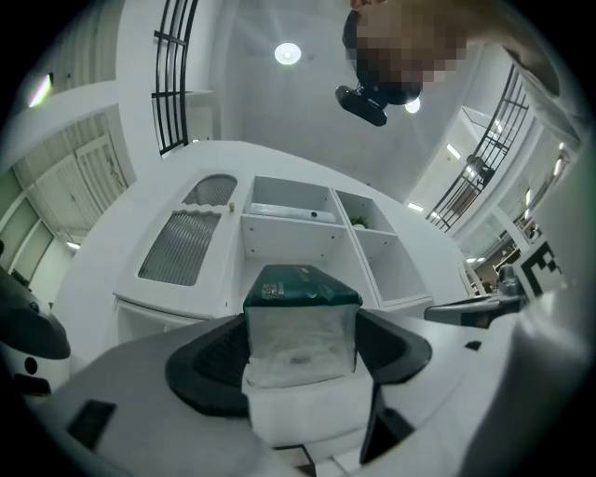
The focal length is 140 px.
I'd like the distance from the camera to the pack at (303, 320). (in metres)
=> 0.09 m
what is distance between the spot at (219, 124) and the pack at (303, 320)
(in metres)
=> 4.19 m
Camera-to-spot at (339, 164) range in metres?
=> 3.73 m
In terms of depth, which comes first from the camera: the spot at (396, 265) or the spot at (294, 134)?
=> the spot at (396, 265)
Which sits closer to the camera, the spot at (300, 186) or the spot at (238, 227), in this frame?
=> the spot at (238, 227)
